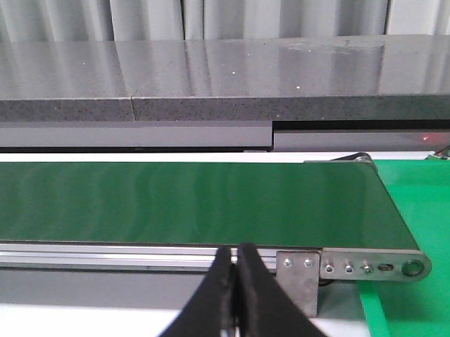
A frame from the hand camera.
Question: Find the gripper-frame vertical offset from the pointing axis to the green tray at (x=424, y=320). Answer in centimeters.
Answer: Move the gripper 15.3 centimeters down.

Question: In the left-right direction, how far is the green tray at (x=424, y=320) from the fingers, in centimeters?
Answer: Probably 15.5 centimeters to the right.

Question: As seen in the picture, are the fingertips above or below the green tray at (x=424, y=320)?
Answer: In the picture, the fingertips are above the green tray at (x=424, y=320).

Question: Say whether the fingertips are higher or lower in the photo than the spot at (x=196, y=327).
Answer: The fingertips are higher in the photo.

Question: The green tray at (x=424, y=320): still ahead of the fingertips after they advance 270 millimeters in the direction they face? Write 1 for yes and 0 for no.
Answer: 0

